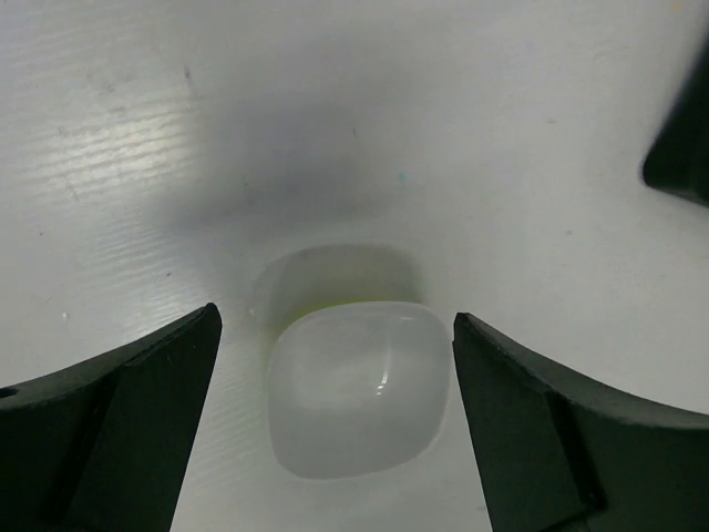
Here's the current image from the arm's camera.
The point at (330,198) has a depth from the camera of 23.8 centimeters.
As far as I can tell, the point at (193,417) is 12.8 centimeters from the camera.
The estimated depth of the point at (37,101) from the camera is 18.9 centimeters.
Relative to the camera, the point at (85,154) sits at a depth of 20.0 centimeters.
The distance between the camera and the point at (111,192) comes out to 20.7 centimeters.
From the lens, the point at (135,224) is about 21.3 centimeters away.
